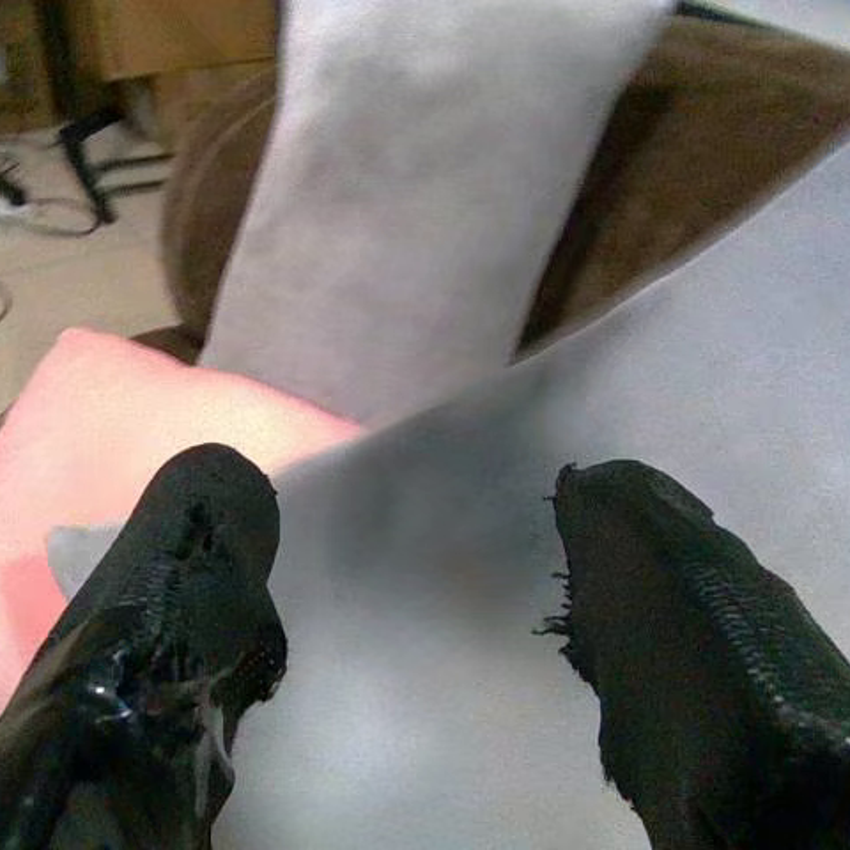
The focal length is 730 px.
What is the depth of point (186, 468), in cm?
8.8
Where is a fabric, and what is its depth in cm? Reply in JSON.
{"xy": [436, 128], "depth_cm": 48.4}
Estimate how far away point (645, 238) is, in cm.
51.8
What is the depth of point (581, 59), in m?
0.47
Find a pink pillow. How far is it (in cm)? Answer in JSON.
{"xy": [108, 406], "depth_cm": 45.5}
